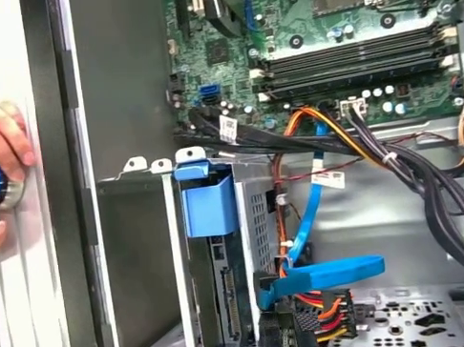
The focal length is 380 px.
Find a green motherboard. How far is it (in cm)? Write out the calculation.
Position in the image: (314, 26)
Opposite edges: (169, 41), (456, 41)
Size in the image = 456 - 169 = 287 px
Actual size ~ 24.2 cm
Depth = focal length * actual size / size in the image = 380 * 24.2 / 287 = 32.0 cm
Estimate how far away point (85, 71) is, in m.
0.214
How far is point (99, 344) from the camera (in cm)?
20.6
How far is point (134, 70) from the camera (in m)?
0.285
